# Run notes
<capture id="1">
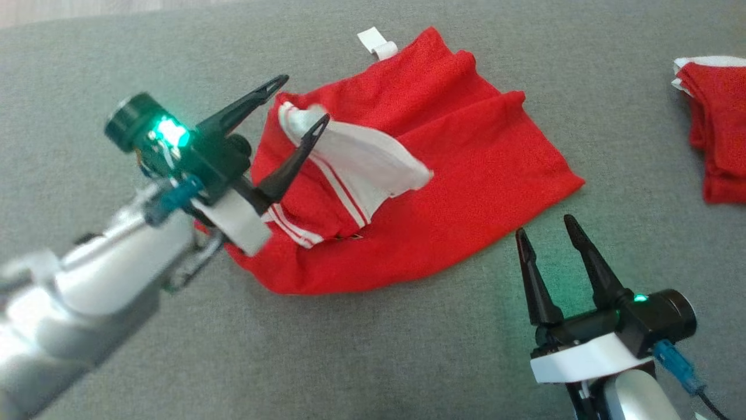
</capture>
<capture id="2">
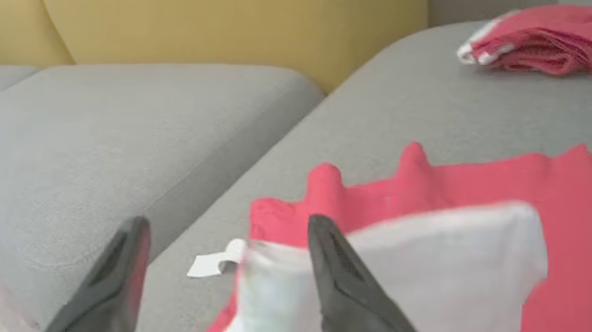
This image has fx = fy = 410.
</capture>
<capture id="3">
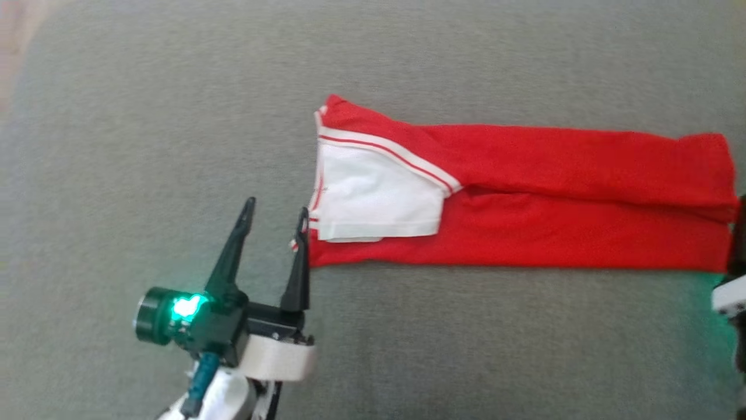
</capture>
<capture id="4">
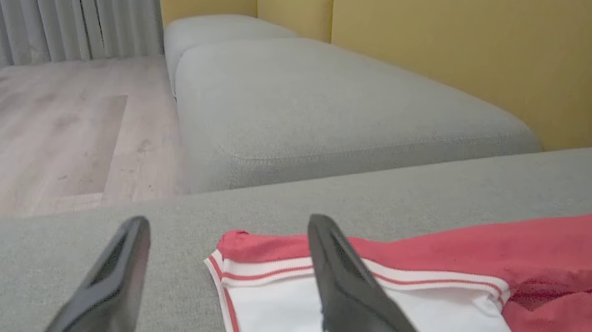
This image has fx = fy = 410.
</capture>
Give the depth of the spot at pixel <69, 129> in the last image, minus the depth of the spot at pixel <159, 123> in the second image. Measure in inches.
40.2 in.
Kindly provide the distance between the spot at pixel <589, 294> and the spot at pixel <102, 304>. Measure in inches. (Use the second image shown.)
Approx. 10.0 in.
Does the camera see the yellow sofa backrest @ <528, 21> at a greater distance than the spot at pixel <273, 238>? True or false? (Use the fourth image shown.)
True.
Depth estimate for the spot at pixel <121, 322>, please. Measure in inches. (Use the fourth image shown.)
Approx. 2.9 in.
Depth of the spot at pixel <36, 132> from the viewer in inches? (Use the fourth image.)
Approx. 62.5 in.
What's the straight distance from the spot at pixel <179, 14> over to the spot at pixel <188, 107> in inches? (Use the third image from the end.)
Approx. 14.4 in.
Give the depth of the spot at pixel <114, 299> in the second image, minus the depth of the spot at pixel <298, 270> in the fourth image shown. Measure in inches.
-6.8 in.
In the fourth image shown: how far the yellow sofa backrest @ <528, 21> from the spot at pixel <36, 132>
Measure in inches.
Approx. 67.0 in.
